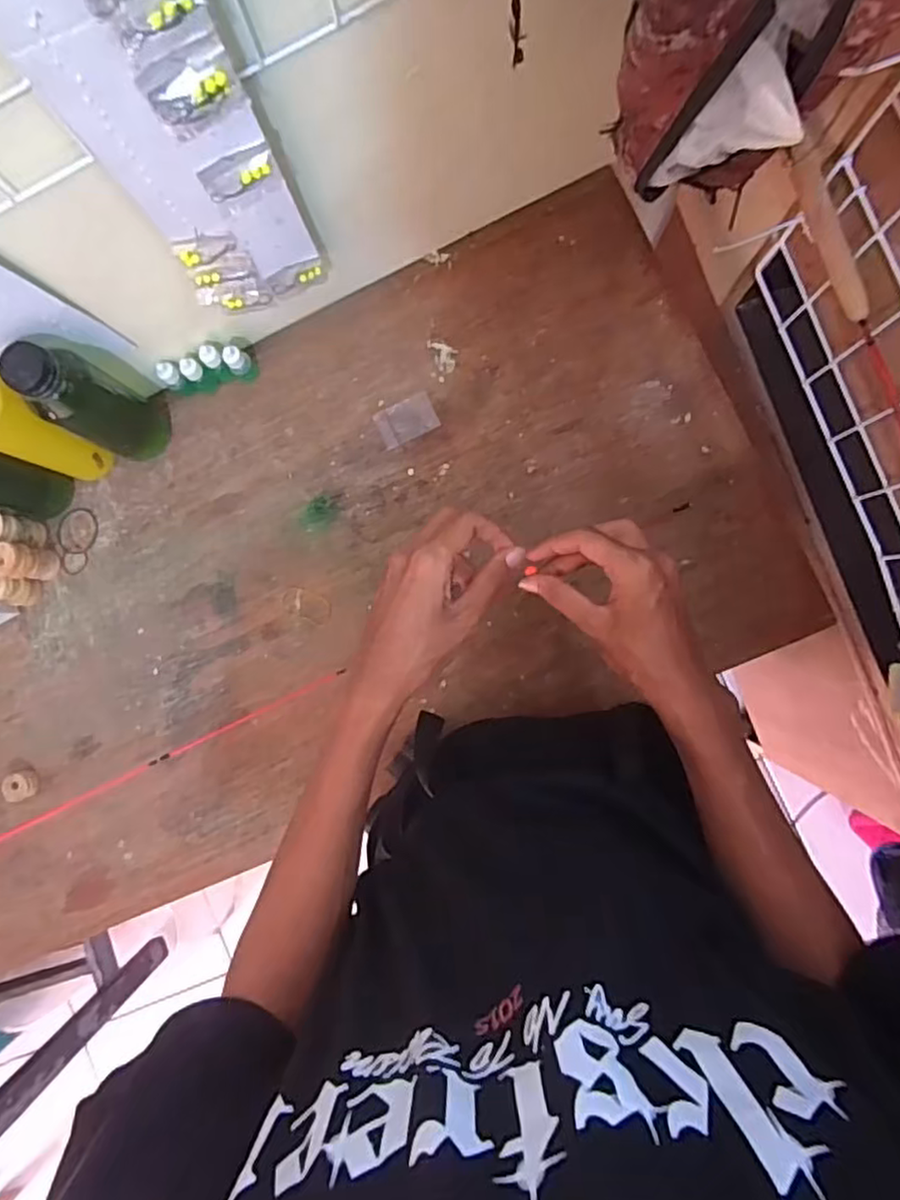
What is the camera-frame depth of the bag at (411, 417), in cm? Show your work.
Opposite edges: (379, 434), (434, 408)
Physical span across the view ~ 6.2 cm
Span in the image = sqrt((434 - 379)**2 + (434 - 408)**2) = 61 px
Focal length ~ 660 px
Distance = focal length * physical span / span in the image = 660 * 6.2 / 61 = 67.1 cm
